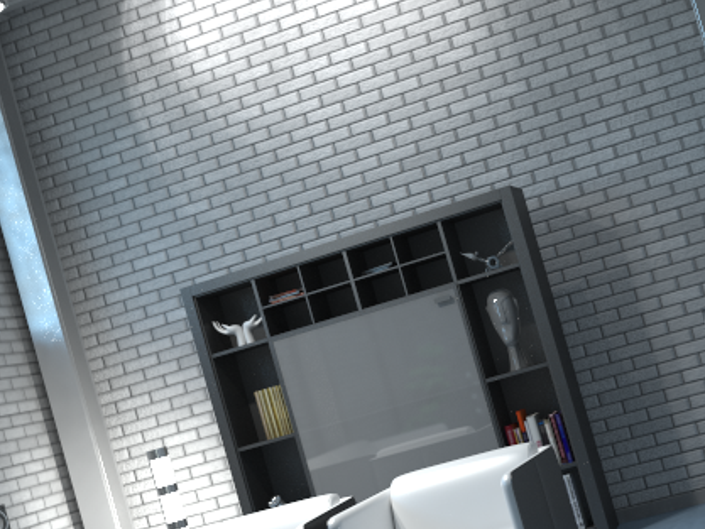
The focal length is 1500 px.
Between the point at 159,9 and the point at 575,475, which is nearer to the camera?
the point at 575,475

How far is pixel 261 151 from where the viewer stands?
884 centimetres

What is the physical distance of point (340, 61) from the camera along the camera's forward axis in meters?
8.71

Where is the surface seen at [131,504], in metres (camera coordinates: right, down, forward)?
(-1.35, 1.46, 9.07)

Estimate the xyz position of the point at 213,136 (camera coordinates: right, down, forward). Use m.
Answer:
(-0.82, -0.76, 8.93)

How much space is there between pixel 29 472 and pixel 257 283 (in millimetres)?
1761

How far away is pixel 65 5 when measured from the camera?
30.2ft

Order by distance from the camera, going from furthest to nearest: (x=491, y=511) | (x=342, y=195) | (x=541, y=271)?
1. (x=342, y=195)
2. (x=541, y=271)
3. (x=491, y=511)

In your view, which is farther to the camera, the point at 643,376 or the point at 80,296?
the point at 80,296

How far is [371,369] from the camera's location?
804cm

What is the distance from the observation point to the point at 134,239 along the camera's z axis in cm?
907

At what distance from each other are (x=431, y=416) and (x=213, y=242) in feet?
6.04

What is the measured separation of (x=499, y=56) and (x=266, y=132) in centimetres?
144

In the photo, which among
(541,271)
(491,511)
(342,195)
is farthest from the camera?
(342,195)

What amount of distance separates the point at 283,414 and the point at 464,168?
173 cm

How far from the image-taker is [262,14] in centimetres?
884

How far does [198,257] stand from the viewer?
352 inches

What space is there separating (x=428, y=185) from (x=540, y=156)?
654 millimetres

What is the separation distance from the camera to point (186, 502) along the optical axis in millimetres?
8964

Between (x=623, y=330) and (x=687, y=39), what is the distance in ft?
5.29

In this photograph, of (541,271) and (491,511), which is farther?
(541,271)

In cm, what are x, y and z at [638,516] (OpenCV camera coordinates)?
(158, 139, 822)

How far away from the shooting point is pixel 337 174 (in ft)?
28.6
